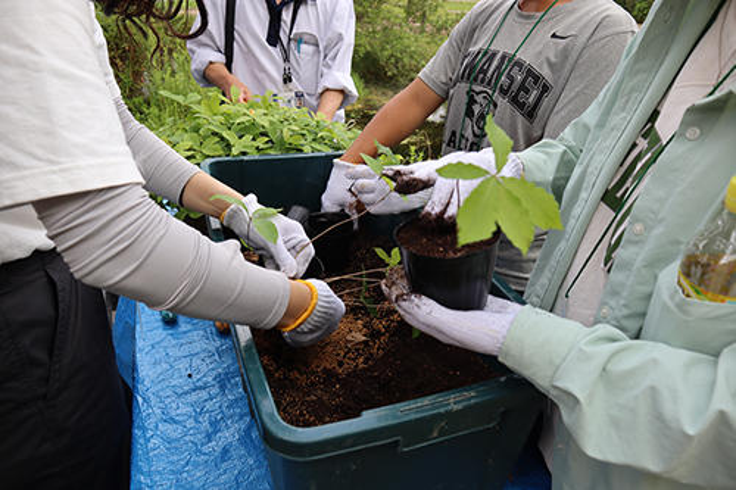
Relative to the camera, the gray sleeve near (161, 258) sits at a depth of 66cm.
